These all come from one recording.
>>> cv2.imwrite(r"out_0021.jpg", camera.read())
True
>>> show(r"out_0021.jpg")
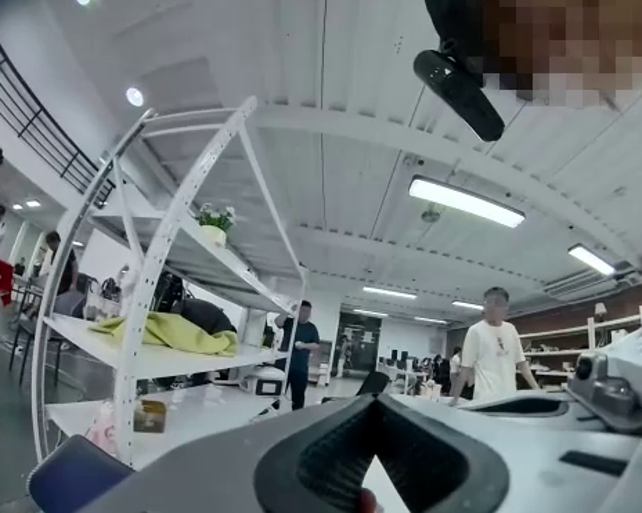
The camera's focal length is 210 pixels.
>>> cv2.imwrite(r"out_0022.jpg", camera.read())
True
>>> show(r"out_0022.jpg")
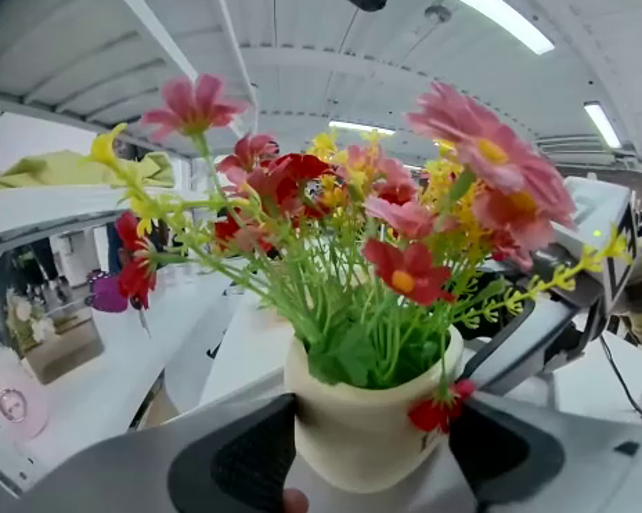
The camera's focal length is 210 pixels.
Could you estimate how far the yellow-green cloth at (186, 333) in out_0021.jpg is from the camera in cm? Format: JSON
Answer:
{"value_cm": 85}
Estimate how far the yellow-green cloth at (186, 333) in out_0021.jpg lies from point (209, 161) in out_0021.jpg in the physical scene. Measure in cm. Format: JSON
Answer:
{"value_cm": 70}
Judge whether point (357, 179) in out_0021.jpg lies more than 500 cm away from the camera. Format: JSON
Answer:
{"value": false}
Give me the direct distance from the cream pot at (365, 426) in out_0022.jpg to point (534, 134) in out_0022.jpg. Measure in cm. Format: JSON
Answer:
{"value_cm": 516}
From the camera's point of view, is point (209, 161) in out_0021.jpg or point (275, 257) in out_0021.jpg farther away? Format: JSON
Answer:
{"value": "point (275, 257) in out_0021.jpg"}
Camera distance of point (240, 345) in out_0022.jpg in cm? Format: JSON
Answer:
{"value_cm": 30}
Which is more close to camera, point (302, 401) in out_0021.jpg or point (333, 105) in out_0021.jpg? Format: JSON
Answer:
{"value": "point (333, 105) in out_0021.jpg"}
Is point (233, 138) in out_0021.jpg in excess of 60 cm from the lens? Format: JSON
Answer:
{"value": true}
